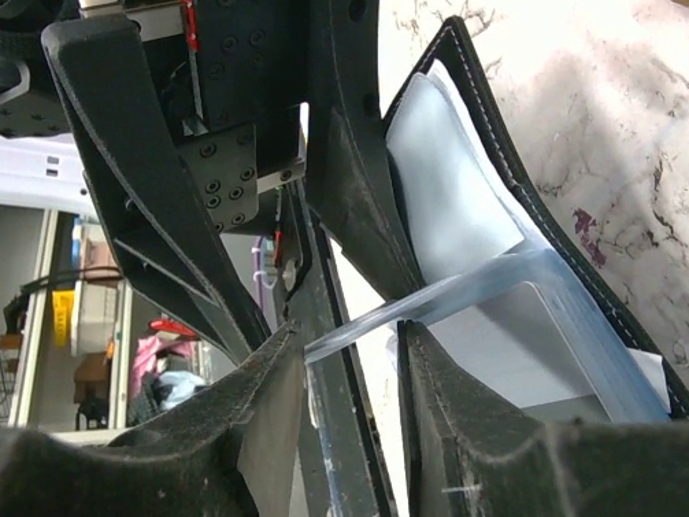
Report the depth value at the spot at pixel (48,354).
2.31 m
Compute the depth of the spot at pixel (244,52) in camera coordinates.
0.18 m
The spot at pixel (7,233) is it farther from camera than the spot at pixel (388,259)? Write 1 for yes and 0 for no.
1
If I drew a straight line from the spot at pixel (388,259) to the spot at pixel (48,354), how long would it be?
2.49 m
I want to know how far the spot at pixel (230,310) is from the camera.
0.17 m
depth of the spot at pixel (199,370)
2.30 m
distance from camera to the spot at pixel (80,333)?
2.33 m
